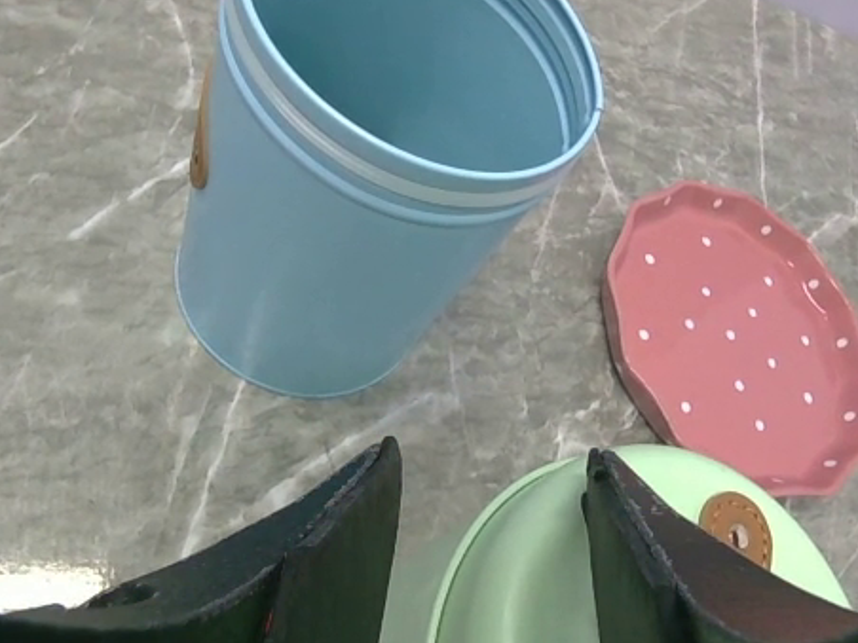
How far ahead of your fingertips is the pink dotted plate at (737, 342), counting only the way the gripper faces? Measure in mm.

Roughly 209mm.

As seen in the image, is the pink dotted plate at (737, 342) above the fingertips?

Yes.

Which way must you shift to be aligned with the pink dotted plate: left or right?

It's right for the pink dotted plate.

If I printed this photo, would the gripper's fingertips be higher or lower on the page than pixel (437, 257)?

The gripper's fingertips are lower in the photo.

